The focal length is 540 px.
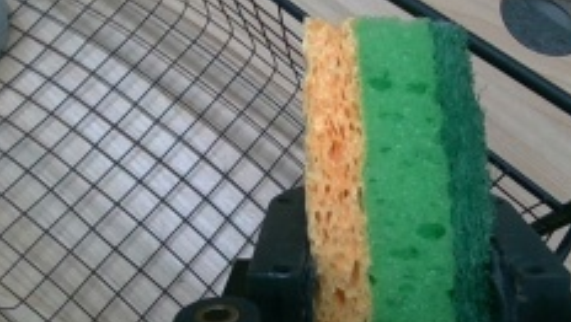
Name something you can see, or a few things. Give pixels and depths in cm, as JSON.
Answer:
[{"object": "sponge", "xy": [399, 234], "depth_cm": 7.6}]

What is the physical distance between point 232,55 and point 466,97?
0.183m

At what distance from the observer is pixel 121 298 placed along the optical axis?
21.4 centimetres

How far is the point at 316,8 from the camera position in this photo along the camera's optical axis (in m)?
0.264

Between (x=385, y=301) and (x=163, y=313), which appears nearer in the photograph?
(x=385, y=301)

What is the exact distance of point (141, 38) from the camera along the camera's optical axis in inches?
10.13

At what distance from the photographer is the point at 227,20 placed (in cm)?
26.0

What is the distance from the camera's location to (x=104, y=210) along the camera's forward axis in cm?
22.8

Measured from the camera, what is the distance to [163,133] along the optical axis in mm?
240

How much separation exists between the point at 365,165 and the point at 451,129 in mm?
14

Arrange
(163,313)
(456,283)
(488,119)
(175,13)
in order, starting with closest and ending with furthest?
(456,283) → (163,313) → (488,119) → (175,13)

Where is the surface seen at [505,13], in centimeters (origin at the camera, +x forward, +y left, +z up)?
(26.8, -11.3, 7.6)

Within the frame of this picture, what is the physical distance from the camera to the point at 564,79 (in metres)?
0.248

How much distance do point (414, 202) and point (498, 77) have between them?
0.196 metres

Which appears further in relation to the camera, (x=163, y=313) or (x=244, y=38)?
(x=244, y=38)

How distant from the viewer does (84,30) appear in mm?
260

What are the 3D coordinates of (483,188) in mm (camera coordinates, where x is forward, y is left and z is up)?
(79, -30, -4)

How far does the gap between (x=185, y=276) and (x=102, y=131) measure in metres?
0.075
